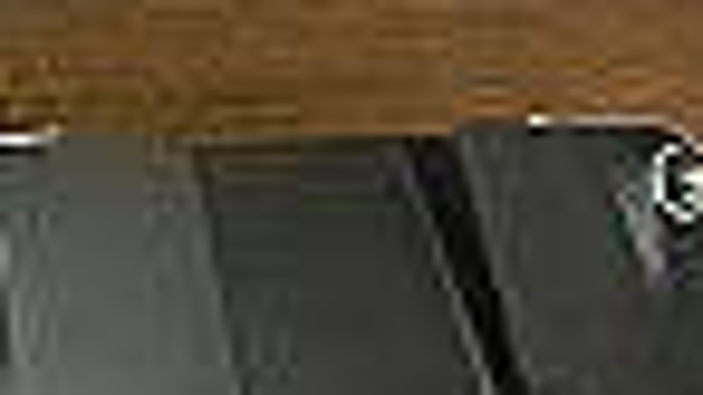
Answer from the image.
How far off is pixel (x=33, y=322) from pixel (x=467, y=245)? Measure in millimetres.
298 millimetres.
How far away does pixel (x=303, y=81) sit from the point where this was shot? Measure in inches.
29.4 inches.
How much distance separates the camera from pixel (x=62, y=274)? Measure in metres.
0.456 metres.
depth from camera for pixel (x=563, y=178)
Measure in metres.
0.652 metres.
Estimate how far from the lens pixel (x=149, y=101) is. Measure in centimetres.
66.5 centimetres.
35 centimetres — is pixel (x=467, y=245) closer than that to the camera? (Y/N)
N.
